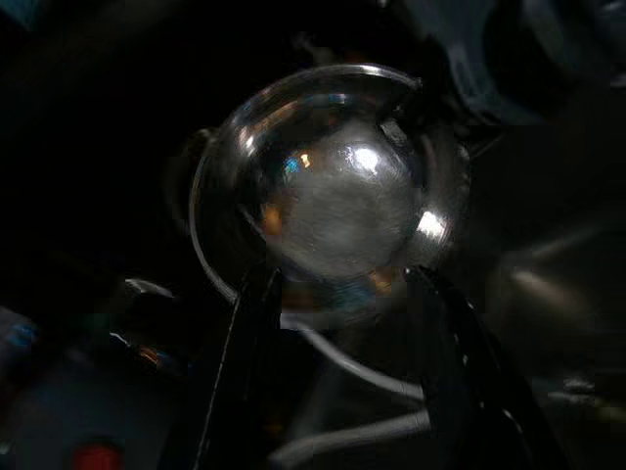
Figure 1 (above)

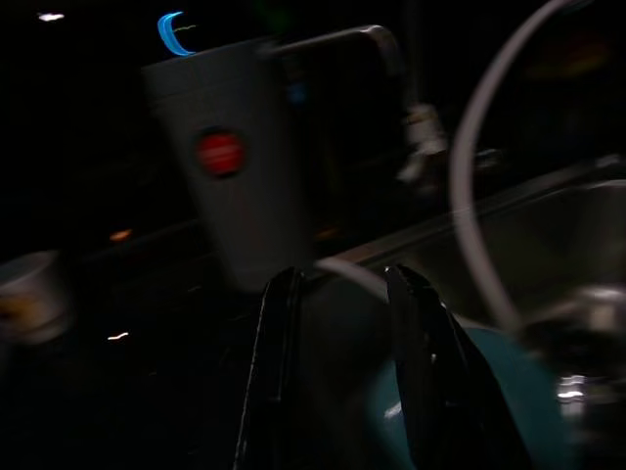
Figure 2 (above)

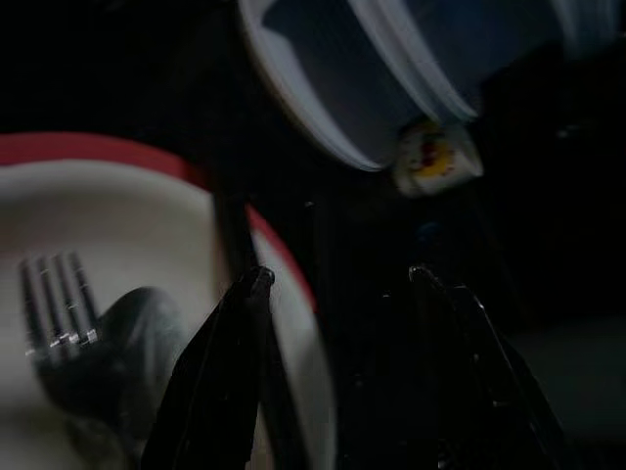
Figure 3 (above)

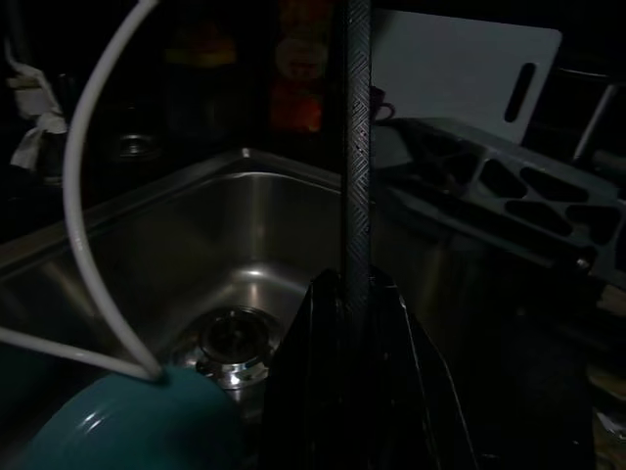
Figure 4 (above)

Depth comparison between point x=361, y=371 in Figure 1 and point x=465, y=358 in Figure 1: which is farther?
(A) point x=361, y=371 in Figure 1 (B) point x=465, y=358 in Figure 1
(A) point x=361, y=371 in Figure 1
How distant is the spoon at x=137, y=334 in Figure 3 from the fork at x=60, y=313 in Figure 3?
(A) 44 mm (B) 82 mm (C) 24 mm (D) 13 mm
(C) 24 mm
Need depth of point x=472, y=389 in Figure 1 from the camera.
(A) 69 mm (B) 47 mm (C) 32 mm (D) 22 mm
(A) 69 mm
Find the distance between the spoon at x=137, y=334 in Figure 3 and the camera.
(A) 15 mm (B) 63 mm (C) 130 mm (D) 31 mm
(C) 130 mm
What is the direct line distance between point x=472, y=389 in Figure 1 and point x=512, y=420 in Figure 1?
7 mm.
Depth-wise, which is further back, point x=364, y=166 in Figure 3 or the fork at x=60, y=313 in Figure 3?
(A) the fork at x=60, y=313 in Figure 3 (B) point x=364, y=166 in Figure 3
(B) point x=364, y=166 in Figure 3
